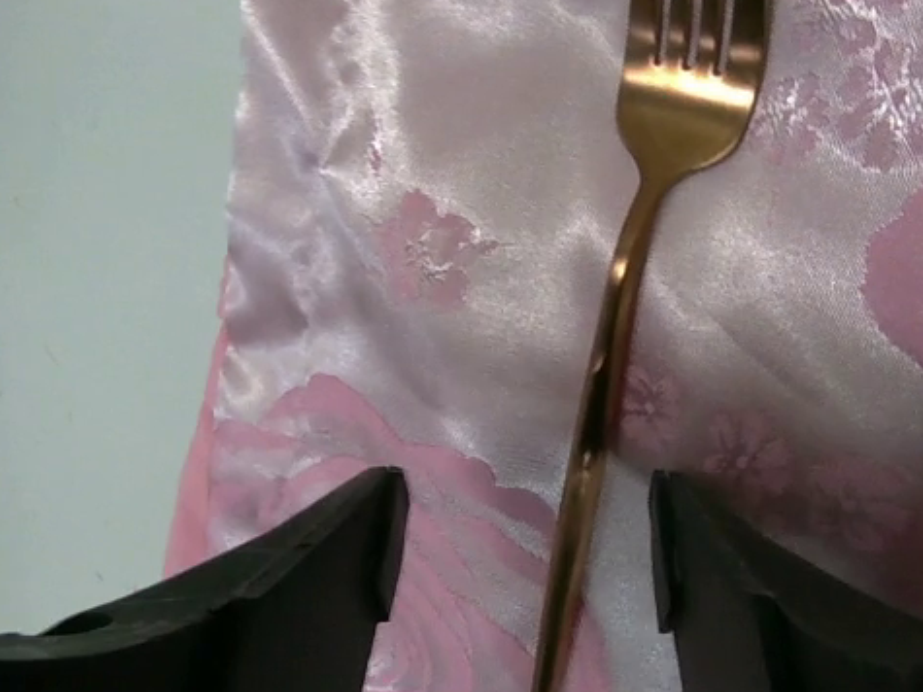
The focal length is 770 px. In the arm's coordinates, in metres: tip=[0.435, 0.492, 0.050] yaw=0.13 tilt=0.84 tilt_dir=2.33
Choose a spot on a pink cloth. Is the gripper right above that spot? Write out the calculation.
Pink cloth: pixel (403, 220)
Spot straight below the gripper: (562, 469)
Error right in the picture ≈ -0.041 m
Error up in the picture ≈ 0.052 m
Picture right, in the arm's axes = (cos(yaw), sin(yaw)) = (cos(0.13), sin(0.13)) = (0.992, 0.130)
Picture up, in the arm's axes = (-sin(yaw), cos(yaw)) = (-0.130, 0.992)
Move = error right × picture right + error up × picture up = -0.041 × (0.992, 0.130) + 0.052 × (-0.130, 0.992) = (-0.047, 0.046) m
New position = tip + move = (0.435, 0.492) + (-0.047, 0.046) = (0.388, 0.538) m
Length of the move = √((-0.047)² + 0.046²) = 0.066 m
Lined up (within 0.02 m)? 0.066 ≥ 0.02, so no
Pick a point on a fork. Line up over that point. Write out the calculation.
Fork: pixel (684, 103)
Spot straight below the gripper: (562, 469)
Error right in the picture ≈ 0.026 m
Error up in the picture ≈ 0.070 m
Picture right, in the arm's axes = (cos(yaw), sin(yaw)) = (cos(0.13), sin(0.13)) = (0.992, 0.130)
Picture up, in the arm's axes = (-sin(yaw), cos(yaw)) = (-0.130, 0.992)
Move = error right × picture right + error up × picture up = 0.026 × (0.992, 0.130) + 0.070 × (-0.130, 0.992) = (0.017, 0.073) m
New position = tip + move = (0.435, 0.492) + (0.017, 0.073) = (0.452, 0.565) m
Length of the move = √(0.017² + 0.073²) = 0.075 m
Already lined up (within 0.02 m)? 0.075 ≥ 0.02, so no
